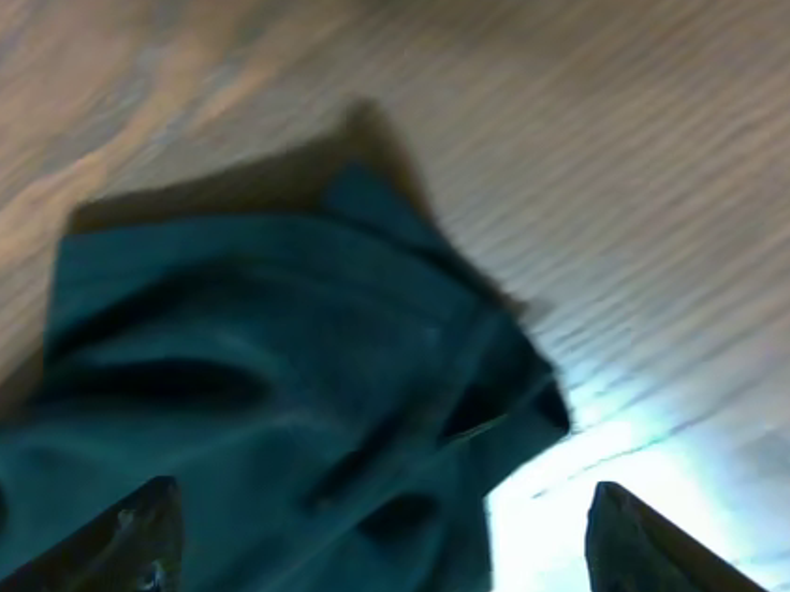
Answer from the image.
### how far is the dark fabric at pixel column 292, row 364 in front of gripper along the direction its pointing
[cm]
9.9 centimetres

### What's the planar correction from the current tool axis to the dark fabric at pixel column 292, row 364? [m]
0.031 metres left and 0.028 metres down

